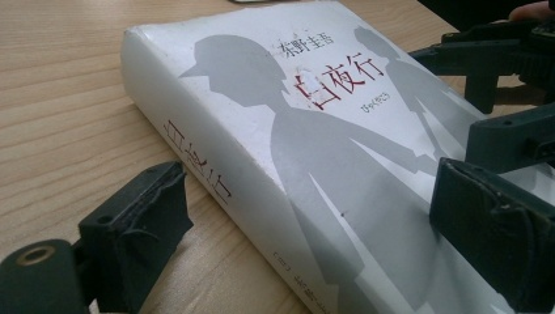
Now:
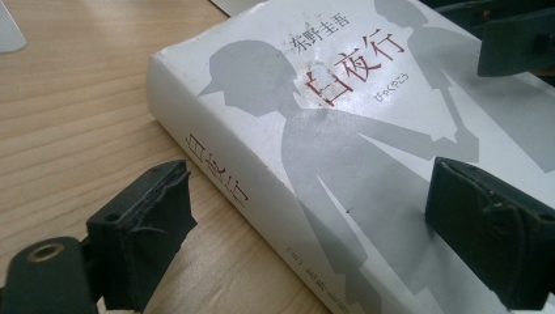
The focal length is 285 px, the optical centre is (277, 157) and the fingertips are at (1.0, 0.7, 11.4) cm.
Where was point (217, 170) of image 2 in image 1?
[198, 162]
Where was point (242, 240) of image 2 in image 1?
[225, 240]
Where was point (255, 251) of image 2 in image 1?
[239, 253]
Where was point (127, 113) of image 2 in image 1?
[102, 95]
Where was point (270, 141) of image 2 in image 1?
[258, 134]
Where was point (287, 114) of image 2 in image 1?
[276, 109]
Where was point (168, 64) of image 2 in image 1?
[146, 40]
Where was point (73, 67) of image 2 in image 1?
[43, 41]
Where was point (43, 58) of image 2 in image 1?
[7, 29]
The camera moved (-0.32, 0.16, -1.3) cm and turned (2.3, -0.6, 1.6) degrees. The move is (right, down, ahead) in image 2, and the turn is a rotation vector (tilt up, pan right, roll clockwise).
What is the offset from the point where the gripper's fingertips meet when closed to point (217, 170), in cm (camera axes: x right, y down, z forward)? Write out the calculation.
Match in image 1: (198, 162)
Lens distortion: small
Without the rotation = (198, 162) rotated by (-2.3, 0.6, -1.6) degrees = (201, 176)
Disparity in x = 201 − 217 = -16 px
Pixels from centre = 201 − 277 = -76 px
Depth = (focal length × move right − pixels from centre × move ahead) ÷ disparity = (285 × (-0.32) − (-76) × (-1.3)) ÷ (-16) = (-91.2 − 98.8) ÷ (-16) = -190 ÷ (-16) = 11.9 cm
Right of the camera = (x − centre x) × depth ÷ focal length = (217 − 277) × 11.9 ÷ 285 = -2.5 cm
Down from the camera = (y − centre y) × depth ÷ focal length = (170 − 157) × 11.9 ÷ 285 = 0.5 cm
Offset = (right, down, depth) − fingertips = (-2.5, 0.5, 11.9) − (1.0, 0.7, 11.4) = (-3.5, -0.2, 0.5) cm
Between the fingers? maybe
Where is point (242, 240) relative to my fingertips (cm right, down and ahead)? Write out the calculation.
Match in image 1: (225, 240)
Lens distortion: small
Without the rotation = (225, 240) rotated by (-2.3, 0.6, -1.6) degrees = (230, 254)
Disparity in y = 254 − 240 = 14 px
Pixels from centre = 254 − 157 = 97 px
Depth = (focal length × move down − pixels from centre × move ahead) ÷ disparity = (285 × 0.16 − 97 × (-1.3)) ÷ 14 = (45.6 − (-126.1)) ÷ 14 = 171.7 ÷ 14 = 12.3 cm
Right of the camera = (x − centre x) × depth ÷ focal length = (242 − 277) × 12.3 ÷ 285 = -1.5 cm
Down from the camera = (y − centre y) × depth ÷ focal length = (240 − 157) × 12.3 ÷ 285 = 3.6 cm
Offset = (right, down, depth) − fingertips = (-1.5, 3.6, 12.3) − (1.0, 0.7, 11.4) = (-2.5, 2.9, 0.9) cm
Between the fingers? no
